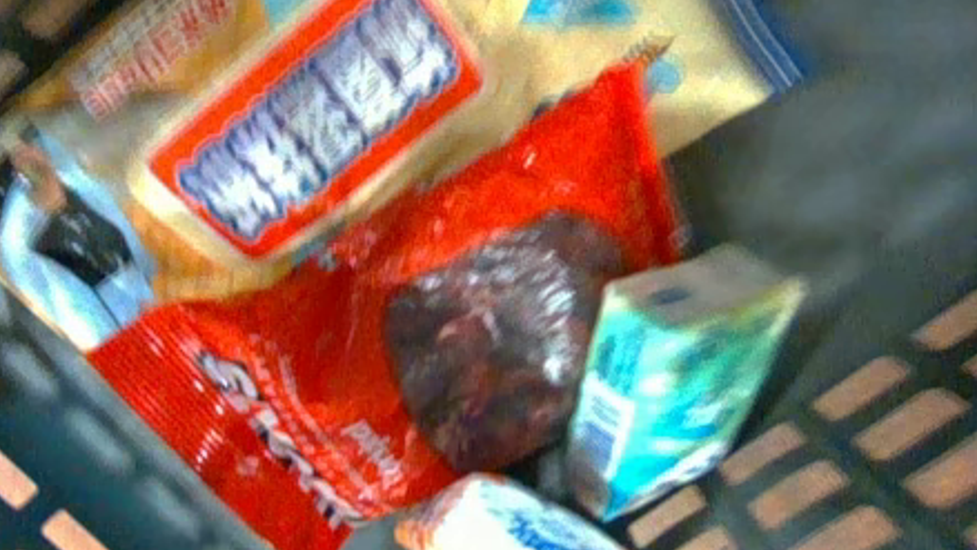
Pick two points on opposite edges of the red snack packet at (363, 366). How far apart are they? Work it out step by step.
Actual size ~ 15.5 cm
Edge pixels: (200, 474), (662, 172)
Size in the image = sqrt((662 - 200)**2 + (474 - 172)**2) = 552 px
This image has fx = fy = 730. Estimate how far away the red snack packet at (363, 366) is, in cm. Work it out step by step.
Depth = focal length * actual size / size in the image = 730 * 15.5 / 552 = 20.5 cm
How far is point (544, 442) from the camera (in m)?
0.220
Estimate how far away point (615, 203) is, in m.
0.198
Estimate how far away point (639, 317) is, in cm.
17.4
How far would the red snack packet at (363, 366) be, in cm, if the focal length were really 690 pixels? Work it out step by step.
Depth = focal length * actual size / size in the image = 690 * 15.5 / 552 = 19.4 cm
